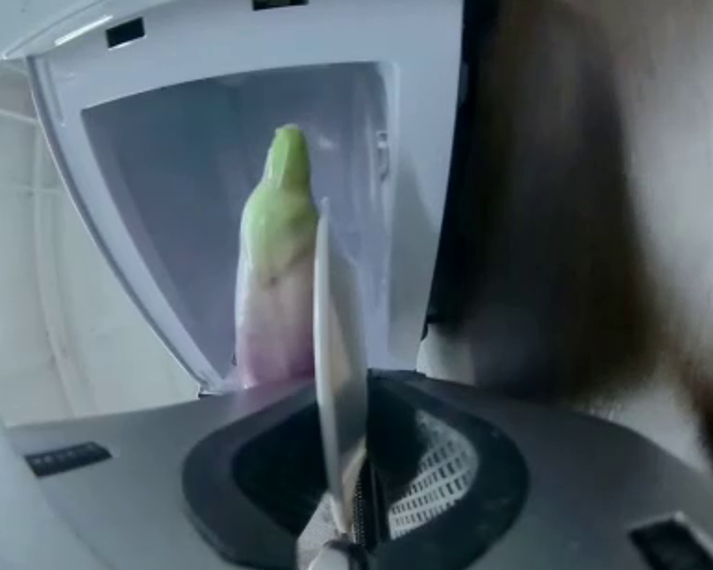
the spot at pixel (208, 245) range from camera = 27.8 centimeters
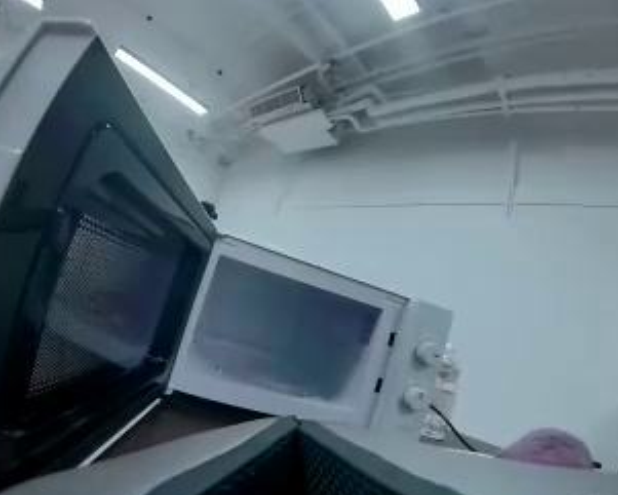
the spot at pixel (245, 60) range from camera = 321.3 centimeters
